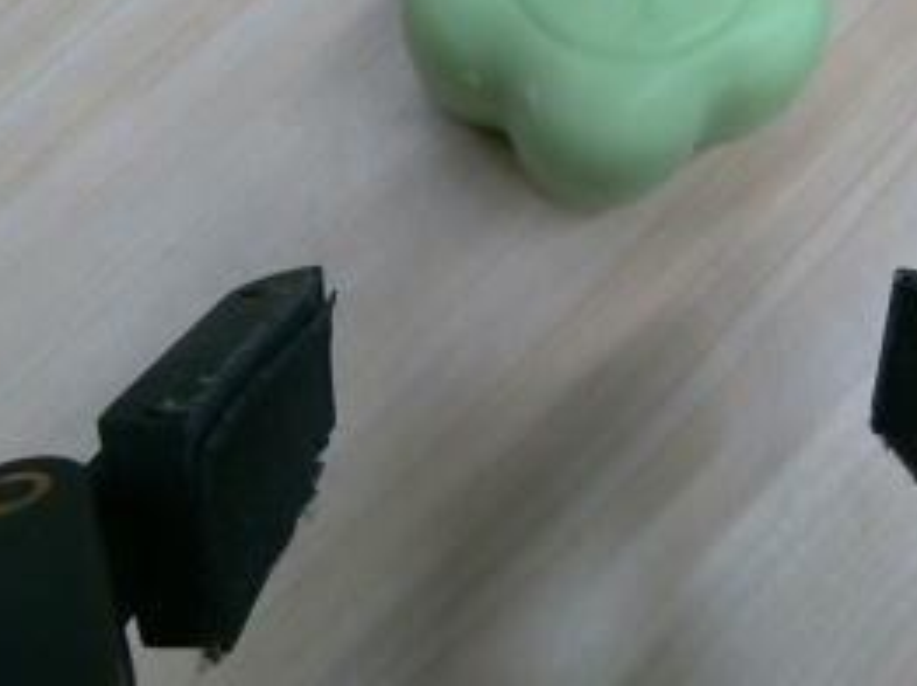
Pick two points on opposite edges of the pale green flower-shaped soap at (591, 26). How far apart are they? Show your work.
Real size ~ 6.1 cm
Opposite edges: (407, 26), (824, 26)
Size in the image = 824 - 407 = 417 px
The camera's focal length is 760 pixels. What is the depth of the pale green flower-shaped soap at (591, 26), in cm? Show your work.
Depth = focal length * real size / size in the image = 760 * 6.1 / 417 = 11.1 cm
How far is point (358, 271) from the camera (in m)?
0.134
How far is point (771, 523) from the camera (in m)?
0.131
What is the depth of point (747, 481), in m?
0.132
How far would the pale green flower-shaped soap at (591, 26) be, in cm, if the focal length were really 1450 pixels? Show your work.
Depth = focal length * real size / size in the image = 1450 * 6.1 / 417 = 21.2 cm
